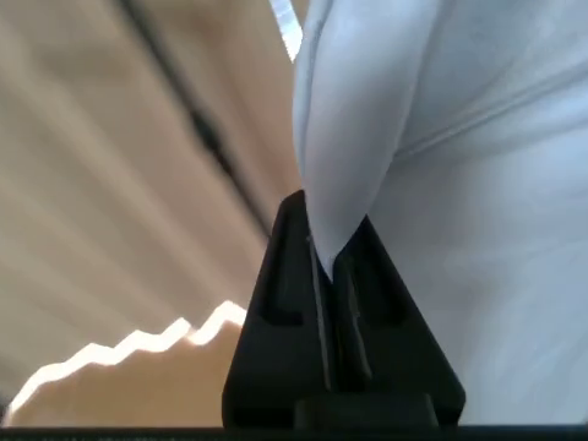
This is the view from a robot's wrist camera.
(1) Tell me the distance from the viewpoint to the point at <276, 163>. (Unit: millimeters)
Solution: Roughly 787 millimeters
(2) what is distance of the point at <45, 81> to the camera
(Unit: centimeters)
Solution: Roughly 57.8 centimeters
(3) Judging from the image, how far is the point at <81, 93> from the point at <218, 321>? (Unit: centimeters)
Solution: Roughly 70.6 centimeters
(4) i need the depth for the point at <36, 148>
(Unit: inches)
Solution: Roughly 26.2 inches
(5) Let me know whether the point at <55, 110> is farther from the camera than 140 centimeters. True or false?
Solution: False
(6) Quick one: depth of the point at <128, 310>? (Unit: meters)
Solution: Roughly 1.009 meters
